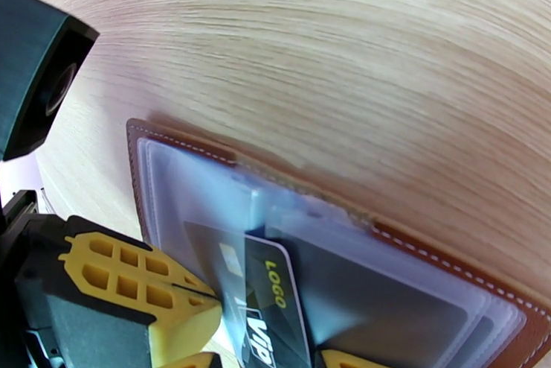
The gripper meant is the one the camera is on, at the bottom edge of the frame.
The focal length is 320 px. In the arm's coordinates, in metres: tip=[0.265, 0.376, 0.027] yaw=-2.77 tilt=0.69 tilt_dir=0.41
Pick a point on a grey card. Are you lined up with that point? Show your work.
Grey card: at (205, 251)
Going straight down, the gripper lands at: (288, 346)
Gap right in the image ≈ -0.042 m
Gap up in the image ≈ 0.018 m
Image right, in the arm's axes = (cos(yaw), sin(yaw)) = (cos(-2.77), sin(-2.77)) = (-0.932, -0.363)
Image up, in the arm's axes = (-sin(yaw), cos(yaw)) = (0.363, -0.932)
Move = gap right * image right + gap up * image up = -0.042 * (-0.932, -0.363) + 0.018 * (0.363, -0.932) = (0.046, -0.002) m
New position = tip + move = (0.265, 0.376) + (0.046, -0.002) = (0.311, 0.374) m
Distance to move = sqrt(0.046^2 + (-0.002)^2) = 0.046 m
Lined up (within 0.02 m)? 0.046 >= 0.02, so no
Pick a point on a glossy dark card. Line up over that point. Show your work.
Glossy dark card: at (272, 303)
Going straight down, the gripper lands at: (288, 346)
Gap right in the image ≈ -0.008 m
Gap up in the image ≈ 0.015 m
Image right, in the arm's axes = (cos(yaw), sin(yaw)) = (cos(-2.77), sin(-2.77)) = (-0.932, -0.363)
Image up, in the arm's axes = (-sin(yaw), cos(yaw)) = (0.363, -0.932)
Move = gap right * image right + gap up * image up = -0.008 * (-0.932, -0.363) + 0.015 * (0.363, -0.932) = (0.013, -0.011) m
New position = tip + move = (0.265, 0.376) + (0.013, -0.011) = (0.278, 0.365) m
Distance to move = sqrt(0.013^2 + (-0.011)^2) = 0.017 m
Lined up before the move (within 0.02 m)? 0.017 < 0.02, so yes
